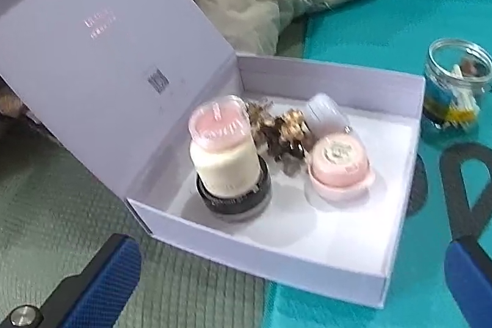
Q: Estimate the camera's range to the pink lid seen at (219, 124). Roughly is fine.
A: I'd estimate 11 in.
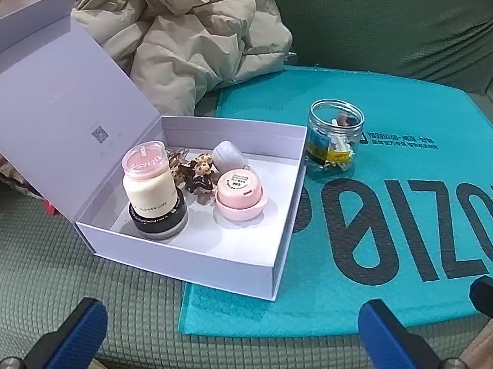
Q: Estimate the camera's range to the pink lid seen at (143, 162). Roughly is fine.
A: I'd estimate 12 in.
